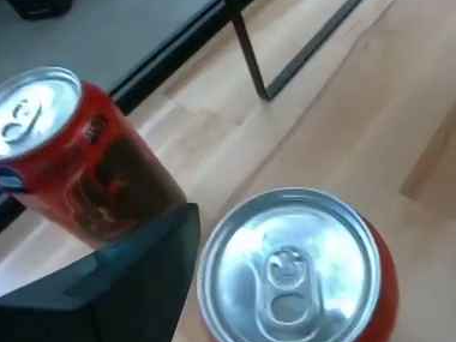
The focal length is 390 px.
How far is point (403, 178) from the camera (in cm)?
26.0
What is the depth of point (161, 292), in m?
0.08
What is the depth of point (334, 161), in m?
0.28
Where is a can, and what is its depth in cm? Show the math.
Pixel: (63, 154)
Edge pixels: (20, 199), (124, 117)
Size in pixels = sqrt((124 - 20)^2 + (199 - 117)^2) = 132 px
True size: about 5.9 cm
Depth = focal length * true size / size in pixels = 390 * 5.9 / 132 = 17.4 cm
